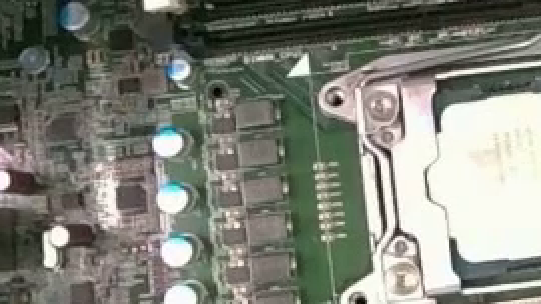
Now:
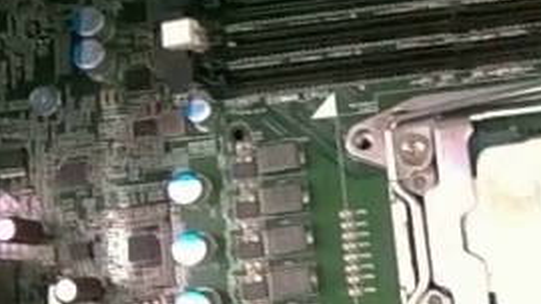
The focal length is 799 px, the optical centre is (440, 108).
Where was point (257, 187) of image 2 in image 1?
[235, 141]
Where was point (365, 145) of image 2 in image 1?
[336, 101]
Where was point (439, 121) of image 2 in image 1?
[406, 79]
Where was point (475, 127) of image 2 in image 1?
[439, 85]
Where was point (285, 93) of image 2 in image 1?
[261, 52]
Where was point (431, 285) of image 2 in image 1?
[397, 231]
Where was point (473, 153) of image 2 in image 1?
[437, 109]
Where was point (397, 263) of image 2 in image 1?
[366, 211]
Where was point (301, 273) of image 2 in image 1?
[277, 220]
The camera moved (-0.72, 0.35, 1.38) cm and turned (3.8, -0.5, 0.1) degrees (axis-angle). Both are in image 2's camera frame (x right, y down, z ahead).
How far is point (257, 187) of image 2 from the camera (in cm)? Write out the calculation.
In image 1: (235, 141)
Lens distortion: small
Without the rotation = (235, 141) rotated by (-3.8, 0.5, -0.1) degrees = (242, 195)
Parallax in x = 242 − 257 = -15 px
Pixels from centre = 242 − 440 = -198 px
Depth = (focal length × move right − pixels from centre × move ahead) ÷ parallax = (799 × (-0.72) − (-198) × 1.38) ÷ (-15) = (-575.28 − (-273.24)) ÷ (-15) = -302.04 ÷ (-15) = 20.1 cm
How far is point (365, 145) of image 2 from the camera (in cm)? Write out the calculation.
In image 1: (336, 101)
Lens distortion: small
Without the rotation = (336, 101) rotated by (-3.8, 0.5, -0.1) degrees = (343, 154)
Parallax in x = 343 − 365 = -22 px
Pixels from centre = 343 − 440 = -97 px
Depth = (focal length × move right − pixels from centre × move ahead) ÷ parallax = (799 × (-0.72) − (-97) × 1.38) ÷ (-22) = (-575.28 − (-133.86)) ÷ (-22) = -441.42 ÷ (-22) = 20.1 cm
